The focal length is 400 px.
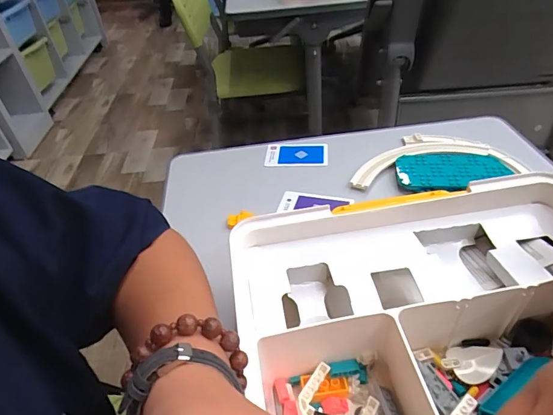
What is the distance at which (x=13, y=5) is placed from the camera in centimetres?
193.6

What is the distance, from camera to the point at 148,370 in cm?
17.6

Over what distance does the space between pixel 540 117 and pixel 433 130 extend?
0.890 metres

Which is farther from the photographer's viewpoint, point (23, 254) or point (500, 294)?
point (500, 294)

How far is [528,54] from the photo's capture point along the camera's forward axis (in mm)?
1091

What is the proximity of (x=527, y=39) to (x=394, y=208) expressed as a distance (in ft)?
3.433

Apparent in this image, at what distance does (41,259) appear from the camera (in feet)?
0.781

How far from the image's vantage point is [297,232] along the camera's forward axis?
1.087ft

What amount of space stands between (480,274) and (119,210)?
0.298 meters

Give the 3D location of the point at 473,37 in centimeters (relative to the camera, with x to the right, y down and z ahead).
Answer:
(51.5, -44.4, 100.9)

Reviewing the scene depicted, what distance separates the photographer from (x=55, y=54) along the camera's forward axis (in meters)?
2.268

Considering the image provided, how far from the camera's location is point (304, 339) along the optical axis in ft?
0.842

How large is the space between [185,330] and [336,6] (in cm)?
120.9

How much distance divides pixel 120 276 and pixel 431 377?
227mm

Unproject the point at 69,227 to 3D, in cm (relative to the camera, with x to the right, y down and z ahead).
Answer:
(-13.0, 1.2, 25.8)

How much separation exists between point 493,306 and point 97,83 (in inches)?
95.17

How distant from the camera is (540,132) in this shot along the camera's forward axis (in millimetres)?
1261

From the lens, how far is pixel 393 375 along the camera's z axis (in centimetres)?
26.6

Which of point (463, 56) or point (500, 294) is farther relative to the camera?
point (463, 56)

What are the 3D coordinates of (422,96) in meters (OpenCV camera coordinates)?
(0.437, -0.330, 1.162)

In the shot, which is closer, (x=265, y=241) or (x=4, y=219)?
(x=4, y=219)

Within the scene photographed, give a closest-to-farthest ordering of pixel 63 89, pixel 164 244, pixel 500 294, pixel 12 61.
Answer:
1. pixel 500 294
2. pixel 164 244
3. pixel 12 61
4. pixel 63 89

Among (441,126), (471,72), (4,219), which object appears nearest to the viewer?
(4,219)
